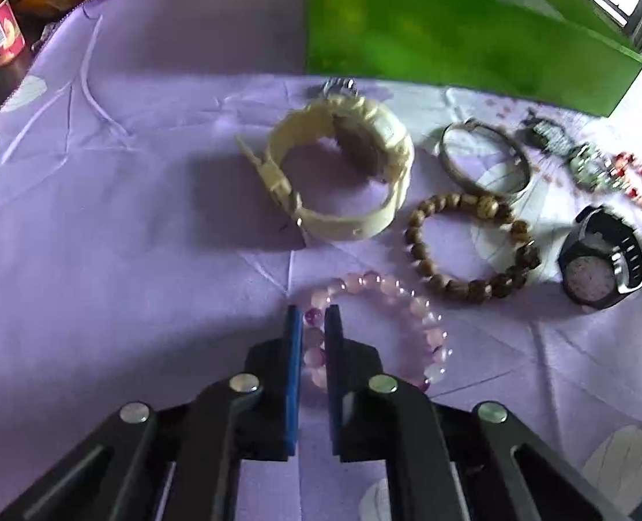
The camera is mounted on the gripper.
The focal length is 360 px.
The camera is separated from point (376, 236) by 6.1 in.
The camera is separated from point (209, 258) by 5.6 in.
The camera is separated from point (33, 222) by 5.4 in.
